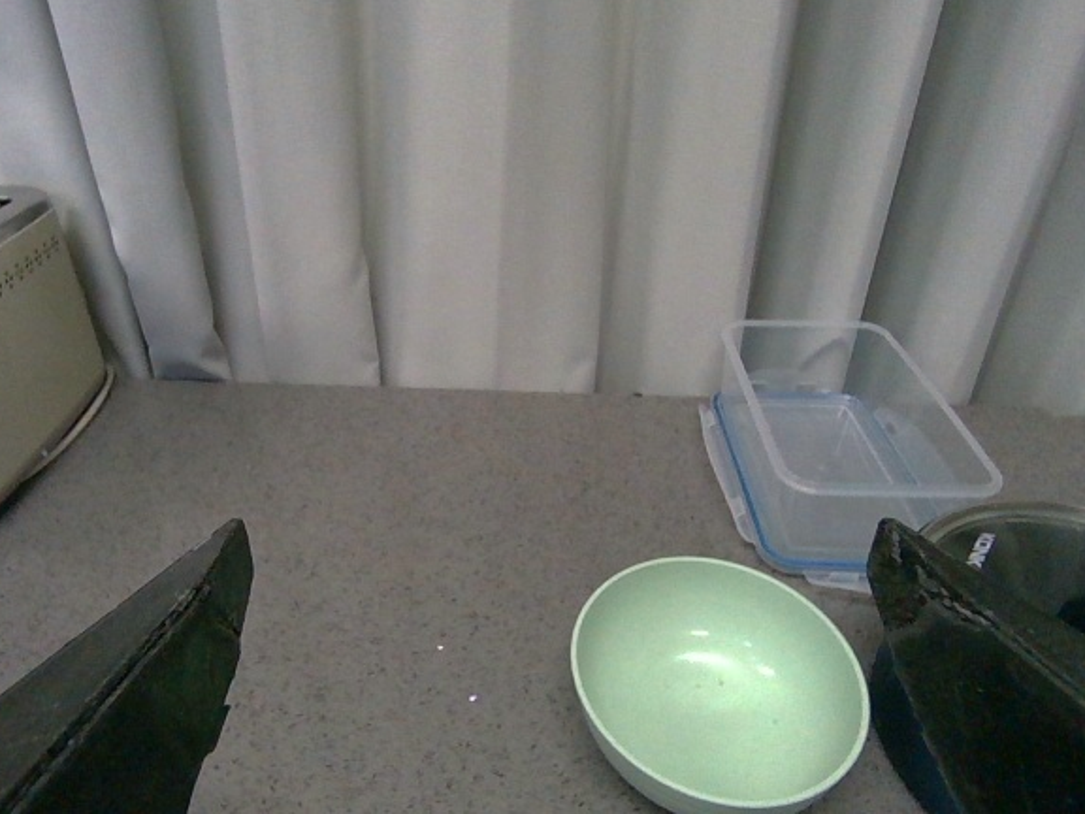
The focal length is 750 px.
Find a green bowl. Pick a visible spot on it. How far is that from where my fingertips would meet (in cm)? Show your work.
Where the fingertips would meet: pixel (543, 539), depth ≈ 10.0 cm
Green bowl: pixel (720, 673), depth ≈ 40.8 cm
Ahead = object depth − fingertip depth = 40.8 − 10.0 = 30.8 cm
Right of the fingertips ≈ 12.1 cm
Down from the fingertips ≈ 14.3 cm
Straight-line distance = √(ahead² + right² + down²) = √(30.8² + 12.1² + 14.3²) = 36.0 cm
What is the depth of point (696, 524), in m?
0.52
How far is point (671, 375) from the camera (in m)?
0.66
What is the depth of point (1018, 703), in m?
0.08
